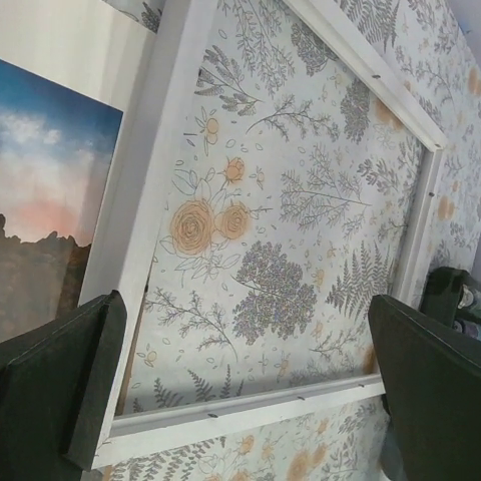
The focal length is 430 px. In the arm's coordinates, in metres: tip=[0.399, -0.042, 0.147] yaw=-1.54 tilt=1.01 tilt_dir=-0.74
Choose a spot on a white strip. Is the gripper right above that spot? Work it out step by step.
White strip: pixel (148, 433)
Where the gripper would land: (69, 243)
Gap right in the image ≈ 0.027 m
Gap up in the image ≈ -0.124 m
Image right, in the arm's axes = (cos(yaw), sin(yaw)) = (cos(-1.54), sin(-1.54)) = (0.031, -1.000)
Image up, in the arm's axes = (-sin(yaw), cos(yaw)) = (1.000, 0.031)
Move = gap right · image right + gap up · image up = 0.027 · (0.031, -1.000) + (-0.124) · (1.000, 0.031) = (-0.123, -0.031) m
Target = tip + move = (0.399, -0.042) + (-0.123, -0.031) = (0.276, -0.073) m
Distance to move = √((-0.123)² + (-0.031)²) = 0.127 m
Lined up (within 0.02 m)? 0.127 ≥ 0.02, so no
